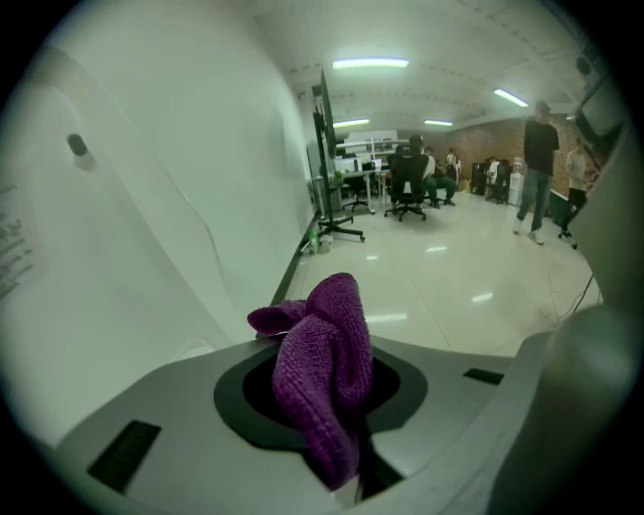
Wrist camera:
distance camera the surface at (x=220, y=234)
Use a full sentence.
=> The distance between the lens and the surface at (x=220, y=234) is 19.6 in.
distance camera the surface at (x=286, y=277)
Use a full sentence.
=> The distance between the lens and the surface at (x=286, y=277) is 44.4 in.
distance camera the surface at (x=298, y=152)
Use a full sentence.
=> The distance between the lens and the surface at (x=298, y=152) is 76.2 in.
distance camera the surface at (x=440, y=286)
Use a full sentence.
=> The distance between the lens and the surface at (x=440, y=286) is 35.3 in.
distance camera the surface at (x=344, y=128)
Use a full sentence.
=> The distance between the lens and the surface at (x=344, y=128) is 168.2 in.
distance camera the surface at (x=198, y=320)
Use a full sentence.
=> The distance between the lens and the surface at (x=198, y=320) is 14.2 in.
